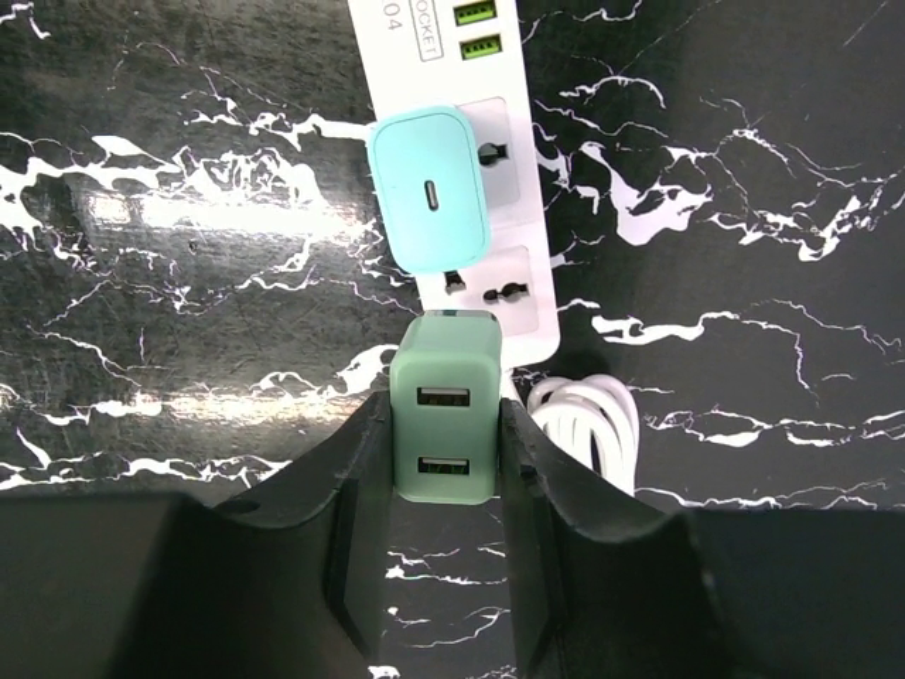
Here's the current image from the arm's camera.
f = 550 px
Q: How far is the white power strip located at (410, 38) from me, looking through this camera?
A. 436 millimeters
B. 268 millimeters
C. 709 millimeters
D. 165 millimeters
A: D
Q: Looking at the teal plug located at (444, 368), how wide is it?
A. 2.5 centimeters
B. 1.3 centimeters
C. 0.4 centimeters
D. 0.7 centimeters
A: A
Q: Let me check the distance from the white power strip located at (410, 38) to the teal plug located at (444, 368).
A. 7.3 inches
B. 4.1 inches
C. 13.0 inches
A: B
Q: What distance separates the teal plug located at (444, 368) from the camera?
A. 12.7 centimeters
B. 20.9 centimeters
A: A
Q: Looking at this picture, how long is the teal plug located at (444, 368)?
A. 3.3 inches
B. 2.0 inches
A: B
